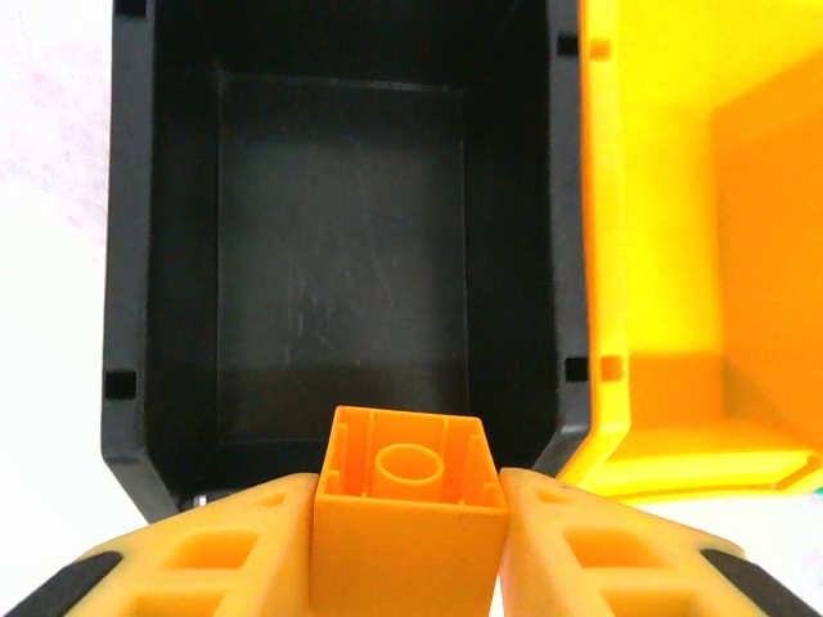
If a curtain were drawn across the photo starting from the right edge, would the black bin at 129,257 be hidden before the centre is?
no

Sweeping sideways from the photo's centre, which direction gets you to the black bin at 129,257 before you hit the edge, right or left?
left

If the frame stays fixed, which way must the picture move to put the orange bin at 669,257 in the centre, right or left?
left

